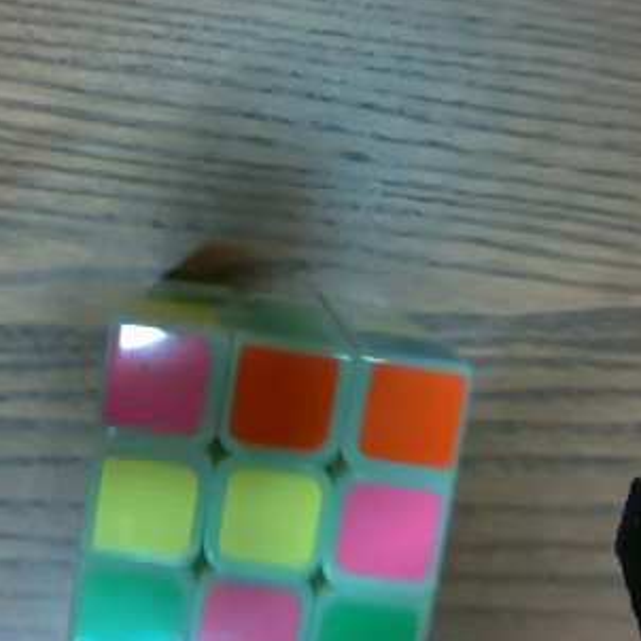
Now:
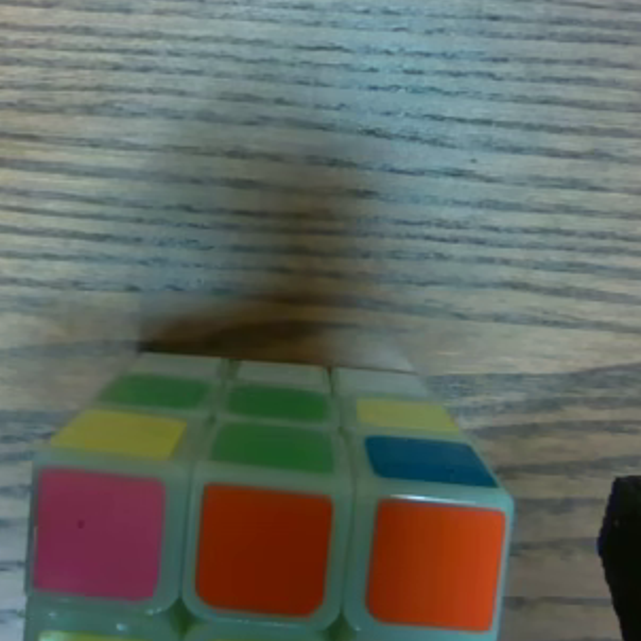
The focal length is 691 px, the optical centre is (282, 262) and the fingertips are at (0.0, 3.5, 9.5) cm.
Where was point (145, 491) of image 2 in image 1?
[197, 349]
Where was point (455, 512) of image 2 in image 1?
[429, 374]
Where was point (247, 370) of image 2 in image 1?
[254, 293]
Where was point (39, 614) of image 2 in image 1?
[107, 444]
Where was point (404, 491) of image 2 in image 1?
[392, 358]
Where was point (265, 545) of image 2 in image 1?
[285, 394]
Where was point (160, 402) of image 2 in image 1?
[193, 301]
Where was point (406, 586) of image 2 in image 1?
[390, 431]
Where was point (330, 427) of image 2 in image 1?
[330, 325]
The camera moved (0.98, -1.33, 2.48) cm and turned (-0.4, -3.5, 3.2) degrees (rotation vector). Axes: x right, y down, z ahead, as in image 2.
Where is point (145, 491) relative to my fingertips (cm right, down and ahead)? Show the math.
In image 1: (197, 349)
Lens distortion: small
Without the rotation = (197, 349) rotated by (0.4, 3.5, -3.2) degrees = (244, 347)
Shift in y = 347 - 491 = -144 px
Pixels from centre = 347 - 262 = 85 px
Depth = (focal length · move down - pixels from centre · move ahead) / shift = (691 · (-1.33) - 85 · 2.48) / (-144) = (-919.03 - 210.8) / (-144) = -1129.83 / (-144) = 7.8 cm
Right of the camera = (x - centre x) · depth / focal length = (145 - 282) · 7.8 / 691 = -1.5 cm
Down from the camera = (y - centre y) · depth / focal length = (491 - 262) · 7.8 / 691 = 2.6 cm
From the fingertips = (right, down, depth) - fingertips = (-1.5, 2.6, 7.8) - (0.0, 3.5, 9.5) = (-1.5, -0.9, -1.7) cm
Between the fingers? maybe
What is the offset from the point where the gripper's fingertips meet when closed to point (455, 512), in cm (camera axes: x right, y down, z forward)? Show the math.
In image 1: (429, 374)
Lens distortion: small
Without the rotation = (429, 374) rotated by (0.4, 3.5, -3.2) degrees = (480, 361)
Shift in y = 361 - 512 = -151 px
Pixels from centre = 361 - 262 = 99 px
Depth = (focal length · move down - pixels from centre · move ahead) / shift = (691 · (-1.33) - 99 · 2.48) / (-151) = (-919.03 - 245.52) / (-151) = -1164.55 / (-151) = 7.7 cm
Right of the camera = (x - centre x) · depth / focal length = (455 - 282) · 7.7 / 691 = 1.9 cm
Down from the camera = (y - centre y) · depth / focal length = (512 - 262) · 7.7 / 691 = 2.8 cm
From the fingertips = (right, down, depth) - fingertips = (1.9, 2.8, 7.7) - (0.0, 3.5, 9.5) = (1.9, -0.7, -1.8) cm
Between the fingers? maybe
